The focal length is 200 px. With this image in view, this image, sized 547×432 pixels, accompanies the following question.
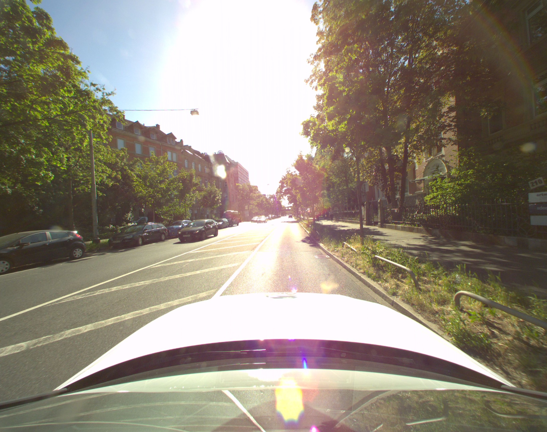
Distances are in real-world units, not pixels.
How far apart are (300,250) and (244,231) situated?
12841 mm

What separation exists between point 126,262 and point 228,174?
182 feet

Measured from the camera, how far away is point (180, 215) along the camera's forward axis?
29.6 m

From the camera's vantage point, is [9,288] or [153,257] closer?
[9,288]

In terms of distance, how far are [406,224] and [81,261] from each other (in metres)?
15.8

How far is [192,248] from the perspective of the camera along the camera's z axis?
33.8 ft

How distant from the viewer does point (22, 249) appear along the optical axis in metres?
7.71

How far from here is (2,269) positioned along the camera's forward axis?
708 cm

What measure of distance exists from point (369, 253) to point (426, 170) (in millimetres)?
15394

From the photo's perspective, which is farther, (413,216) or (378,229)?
(378,229)

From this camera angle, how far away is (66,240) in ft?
30.5

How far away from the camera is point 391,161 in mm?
11447

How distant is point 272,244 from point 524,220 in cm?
898

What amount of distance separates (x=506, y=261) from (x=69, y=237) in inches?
612

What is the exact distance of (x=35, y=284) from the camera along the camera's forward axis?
5391mm

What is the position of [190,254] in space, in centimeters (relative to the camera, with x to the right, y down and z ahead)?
(-368, 166, 871)

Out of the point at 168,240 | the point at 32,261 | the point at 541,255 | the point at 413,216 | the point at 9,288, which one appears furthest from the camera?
the point at 168,240

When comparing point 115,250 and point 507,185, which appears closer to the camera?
point 507,185

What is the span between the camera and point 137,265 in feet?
23.1

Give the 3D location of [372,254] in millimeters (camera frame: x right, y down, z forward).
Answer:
(2434, 1011, 5224)

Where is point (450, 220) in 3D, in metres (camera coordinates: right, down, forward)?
(7.20, 0.24, 8.54)

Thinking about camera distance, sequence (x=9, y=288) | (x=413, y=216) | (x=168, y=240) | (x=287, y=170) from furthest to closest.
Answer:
1. (x=287, y=170)
2. (x=168, y=240)
3. (x=413, y=216)
4. (x=9, y=288)

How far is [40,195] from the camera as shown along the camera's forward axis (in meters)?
16.4
